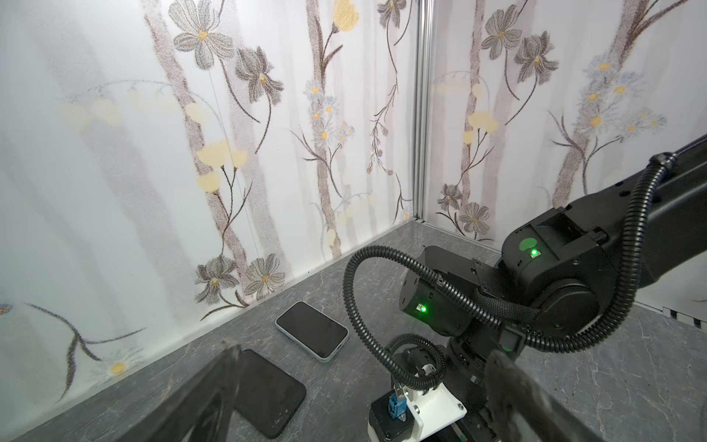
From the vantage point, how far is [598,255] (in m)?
0.17

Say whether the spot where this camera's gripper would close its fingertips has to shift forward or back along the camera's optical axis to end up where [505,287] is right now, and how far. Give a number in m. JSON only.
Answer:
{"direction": "forward", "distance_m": 0.125}

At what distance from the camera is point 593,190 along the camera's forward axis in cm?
57.4

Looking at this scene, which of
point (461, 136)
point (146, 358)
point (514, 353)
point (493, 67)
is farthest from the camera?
point (461, 136)

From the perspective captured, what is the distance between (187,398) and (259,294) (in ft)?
1.94

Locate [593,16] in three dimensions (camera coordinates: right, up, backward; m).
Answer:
(0.466, 0.380, -0.496)

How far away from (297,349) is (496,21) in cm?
84.1

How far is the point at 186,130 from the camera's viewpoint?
446 mm

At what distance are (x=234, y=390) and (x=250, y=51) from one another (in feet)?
1.84

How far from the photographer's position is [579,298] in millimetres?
173

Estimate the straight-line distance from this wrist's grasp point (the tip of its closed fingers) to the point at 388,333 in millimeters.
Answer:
417

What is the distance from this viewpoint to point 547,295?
18.6 centimetres

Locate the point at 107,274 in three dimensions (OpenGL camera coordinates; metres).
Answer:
(-0.433, -0.089, -0.419)

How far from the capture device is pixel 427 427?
21.7 cm

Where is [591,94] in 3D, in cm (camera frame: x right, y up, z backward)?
(49.5, 24.8, -53.0)

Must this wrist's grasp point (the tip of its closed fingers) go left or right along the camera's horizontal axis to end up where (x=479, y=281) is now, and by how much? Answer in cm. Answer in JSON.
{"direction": "right", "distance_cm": 10.2}

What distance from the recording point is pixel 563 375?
388mm

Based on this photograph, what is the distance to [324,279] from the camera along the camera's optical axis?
63.2 centimetres

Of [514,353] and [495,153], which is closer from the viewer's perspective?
[514,353]

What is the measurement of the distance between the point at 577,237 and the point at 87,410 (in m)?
0.69

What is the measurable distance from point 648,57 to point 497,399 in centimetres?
71.0

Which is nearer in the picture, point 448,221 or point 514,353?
point 514,353

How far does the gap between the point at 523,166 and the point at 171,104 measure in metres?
0.80

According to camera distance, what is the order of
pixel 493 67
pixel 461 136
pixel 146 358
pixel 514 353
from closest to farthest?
pixel 514 353 < pixel 146 358 < pixel 493 67 < pixel 461 136

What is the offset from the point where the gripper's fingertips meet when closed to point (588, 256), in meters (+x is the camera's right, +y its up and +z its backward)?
(0.162, 0.026, -0.081)

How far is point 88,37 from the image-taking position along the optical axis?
0.35 metres

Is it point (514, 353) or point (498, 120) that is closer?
point (514, 353)
